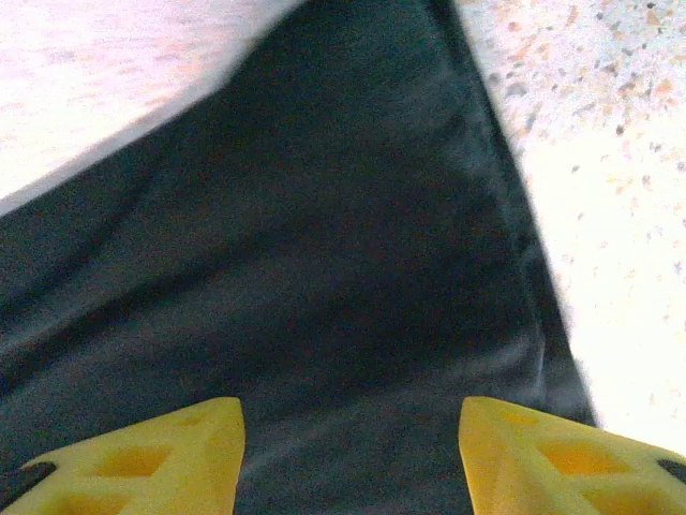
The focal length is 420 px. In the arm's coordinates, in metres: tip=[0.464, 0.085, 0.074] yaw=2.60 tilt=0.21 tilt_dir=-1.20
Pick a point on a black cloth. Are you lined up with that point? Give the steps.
Black cloth: pixel (313, 249)
Spot straight below the gripper: (378, 301)
Gap right in the image ≈ -0.023 m
Gap up in the image ≈ 0.019 m
Image right, in the arm's axes = (cos(yaw), sin(yaw)) = (cos(2.60), sin(2.60)) = (-0.857, 0.516)
Image up, in the arm's axes = (-sin(yaw), cos(yaw)) = (-0.516, -0.857)
Move = gap right · image right + gap up · image up = -0.023 · (-0.857, 0.516) + 0.019 · (-0.516, -0.857) = (0.010, -0.028) m
Goal = tip + move = (0.464, 0.085) + (0.010, -0.028) = (0.474, 0.057) m
Length of the move = √(0.010² + (-0.028)²) = 0.030 m
Lined up (within 0.02 m)? 0.030 ≥ 0.02, so no
